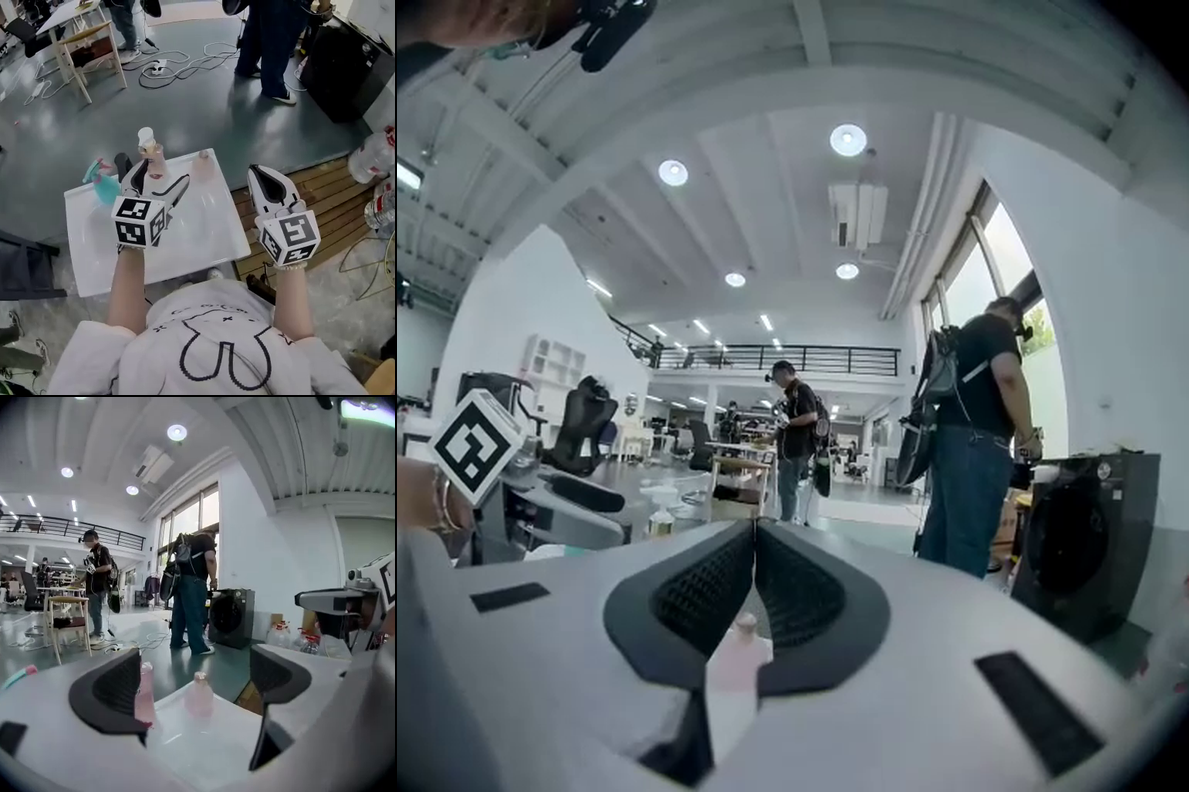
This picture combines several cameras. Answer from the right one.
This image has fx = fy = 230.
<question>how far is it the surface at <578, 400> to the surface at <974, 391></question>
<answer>8.3 ft</answer>
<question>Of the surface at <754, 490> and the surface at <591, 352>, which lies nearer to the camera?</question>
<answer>The surface at <754, 490> is closer.</answer>
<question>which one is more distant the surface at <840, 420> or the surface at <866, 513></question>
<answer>It's the surface at <840, 420>.</answer>
